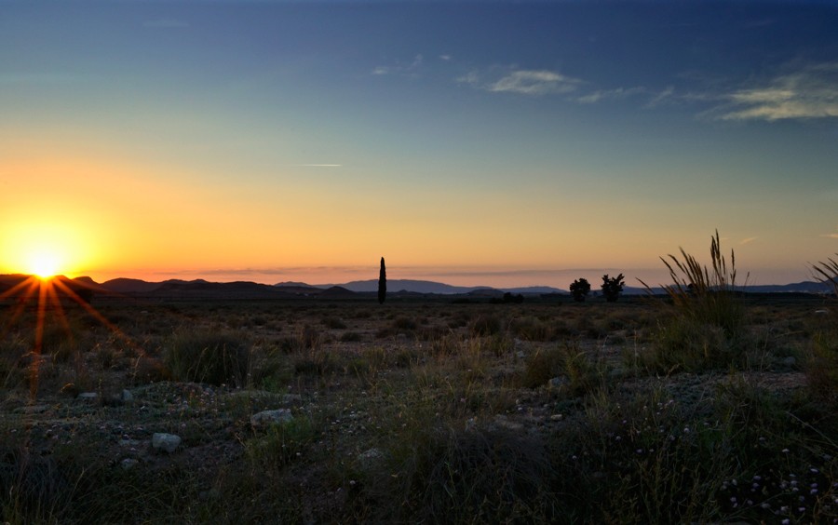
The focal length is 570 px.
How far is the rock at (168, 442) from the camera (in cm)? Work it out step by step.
Edges: (150, 440), (181, 444)
True span ≈ 29.1 cm
Span in pixels = sqrt((181 - 150)^2 + (444 - 440)^2) = 31 px
Distance from the camera = focal length * true span / span in pixels = 570 * 29.1 / 31 = 535.1 cm
